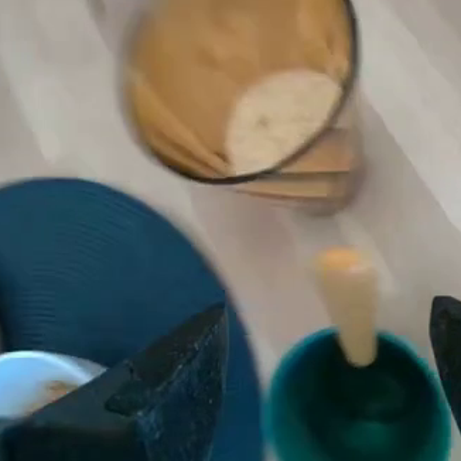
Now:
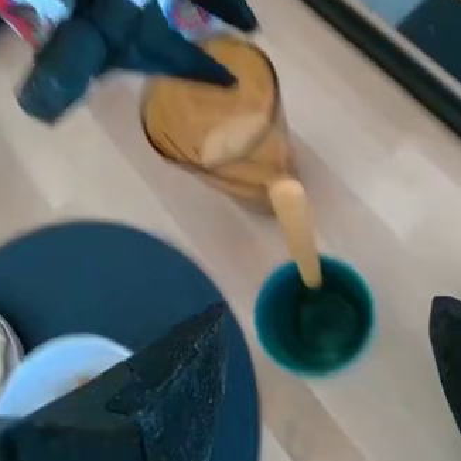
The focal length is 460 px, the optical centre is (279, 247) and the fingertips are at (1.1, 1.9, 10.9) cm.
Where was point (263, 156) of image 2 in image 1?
[307, 167]
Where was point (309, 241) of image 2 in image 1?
[366, 315]
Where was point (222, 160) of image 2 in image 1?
[250, 172]
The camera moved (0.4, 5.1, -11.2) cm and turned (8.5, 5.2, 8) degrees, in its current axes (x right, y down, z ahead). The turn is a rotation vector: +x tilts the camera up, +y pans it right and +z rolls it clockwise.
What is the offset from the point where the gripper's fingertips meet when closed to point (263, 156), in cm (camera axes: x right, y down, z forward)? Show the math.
Match in image 1: (307, 167)
Lens distortion: small
Corrected for the turn = (307, 167) rotated by (-8.5, -5.2, -8) degrees = (259, 236)
Disparity in y = 236 - 156 = 80 px
Pixels from centre = 236 - 247 = -11 px
Depth = (focal length · move down - pixels from centre · move ahead) / disparity = (460 · 5.1 - (-11) · (-11.2)) / 80 = (2346 - 123.2) / 80 = 2222.8 / 80 = 27.8 cm
Right of the camera = (x - centre x) · depth / focal length = (263 - 279) · 27.8 / 460 = -1.0 cm
Down from the camera = (y - centre y) · depth / focal length = (156 - 247) · 27.8 / 460 = -5.5 cm
Offset = (right, down, depth) - fingertips = (-1.0, -5.5, 27.8) - (1.1, 1.9, 10.9) = (-2.1, -7.4, 16.9) cm
Would closing now pinch that exact spot? no
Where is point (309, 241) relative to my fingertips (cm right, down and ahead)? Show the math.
Match in image 1: (366, 315)
Lens distortion: small
Corrected for the turn = (366, 315) rotated by (-8.5, -5.2, -8) degrees = (339, 375)
Disparity in y = 375 - 241 = 134 px
Pixels from centre = 375 - 247 = 128 px
Depth = (focal length · move down - pixels from centre · move ahead) / disparity = (460 · 5.1 - 128 · (-11.2)) / 134 = (2346 - (-1433.6)) / 134 = 3779.6 / 134 = 28.2 cm
Right of the camera = (x - centre x) · depth / focal length = (309 - 279) · 28.2 / 460 = 1.8 cm
Down from the camera = (y - centre y) · depth / focal length = (241 - 247) · 28.2 / 460 = -0.4 cm
Offset = (right, down, depth) - fingertips = (1.8, -0.4, 28.2) - (1.1, 1.9, 10.9) = (0.7, -2.3, 17.3) cm
Would closing now pinch that exact spot? no
